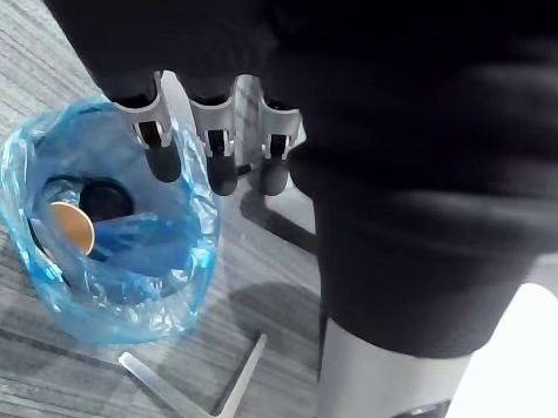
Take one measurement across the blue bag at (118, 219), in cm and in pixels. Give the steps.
Real span ≈ 25.6 cm
Endpoints: (61, 113), (179, 332)
Apparent span = √((179 - 61)² + (332 - 113)²) = 249 px
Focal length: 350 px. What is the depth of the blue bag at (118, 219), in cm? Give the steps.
Depth = focal length · real span / apparent span = 350 · 25.6 / 249 = 36.0 cm
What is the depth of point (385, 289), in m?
0.07
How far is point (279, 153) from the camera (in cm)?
15.3
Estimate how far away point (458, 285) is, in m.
0.06
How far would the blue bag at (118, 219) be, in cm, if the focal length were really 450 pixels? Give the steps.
Depth = focal length · real span / apparent span = 450 · 25.6 / 249 = 46.3 cm
